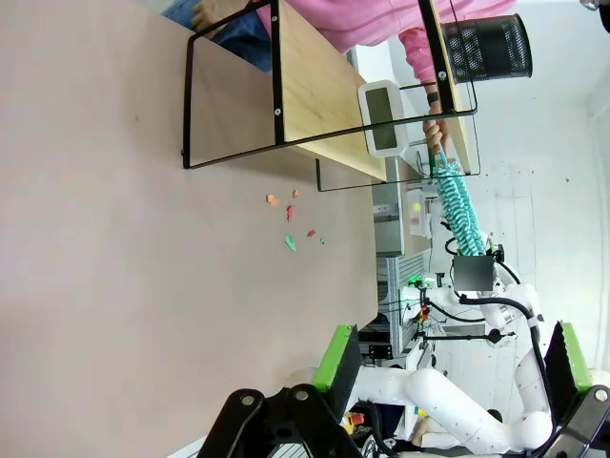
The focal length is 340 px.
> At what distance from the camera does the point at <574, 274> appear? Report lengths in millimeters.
2188 mm
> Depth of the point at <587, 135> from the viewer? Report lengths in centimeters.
209.2 cm
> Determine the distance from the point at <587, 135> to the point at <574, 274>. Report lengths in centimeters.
115.2 cm
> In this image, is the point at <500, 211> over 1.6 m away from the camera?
Yes
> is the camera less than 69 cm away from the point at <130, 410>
Yes
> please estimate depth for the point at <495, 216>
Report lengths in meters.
2.462 m
